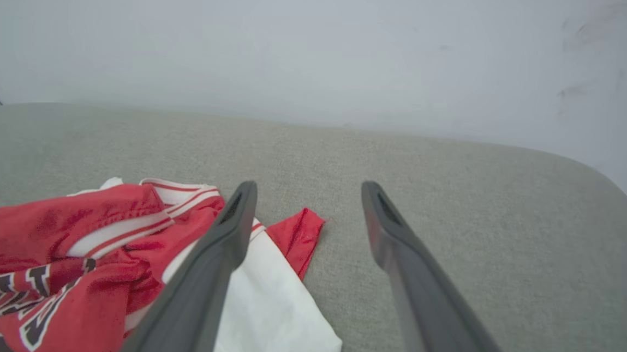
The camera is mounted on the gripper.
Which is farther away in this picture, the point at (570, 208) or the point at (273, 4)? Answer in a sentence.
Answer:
Comparing how far the point at (570, 208) and the point at (273, 4) are from the camera, the farther is the point at (273, 4).
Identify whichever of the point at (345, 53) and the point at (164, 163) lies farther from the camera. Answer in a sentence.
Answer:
Of the point at (345, 53) and the point at (164, 163), the one with the larger depth is the point at (345, 53).
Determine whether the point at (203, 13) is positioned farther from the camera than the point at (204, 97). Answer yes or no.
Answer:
no
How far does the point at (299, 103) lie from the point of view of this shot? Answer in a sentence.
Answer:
From the viewpoint of this photo, the point at (299, 103) is 20.6 in away.
